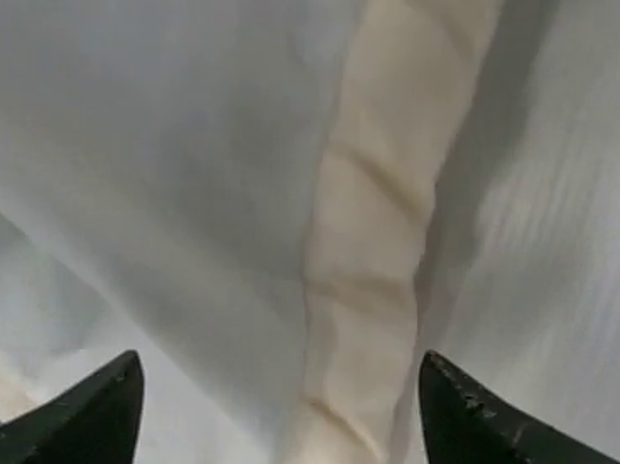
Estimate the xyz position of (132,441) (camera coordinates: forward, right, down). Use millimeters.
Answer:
(137, -38, 45)

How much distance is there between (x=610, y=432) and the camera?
0.674 ft

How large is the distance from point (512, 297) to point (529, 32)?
3.37 inches

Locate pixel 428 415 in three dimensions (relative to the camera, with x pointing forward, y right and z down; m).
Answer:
(0.140, 0.025, 0.039)

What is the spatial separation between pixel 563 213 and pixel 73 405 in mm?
162

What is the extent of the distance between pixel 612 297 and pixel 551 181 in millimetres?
41

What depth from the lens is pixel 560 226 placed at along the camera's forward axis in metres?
0.212

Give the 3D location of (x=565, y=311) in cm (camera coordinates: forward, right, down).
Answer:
(21.2, 8.1, 2.6)

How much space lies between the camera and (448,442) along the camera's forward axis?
0.123 metres

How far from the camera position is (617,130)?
0.205 metres

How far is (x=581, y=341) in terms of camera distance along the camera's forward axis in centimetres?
20.9

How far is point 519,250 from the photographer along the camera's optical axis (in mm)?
218

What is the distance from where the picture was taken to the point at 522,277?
8.57 inches

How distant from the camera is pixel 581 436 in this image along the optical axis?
0.209 meters

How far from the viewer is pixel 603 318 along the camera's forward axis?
0.206 meters
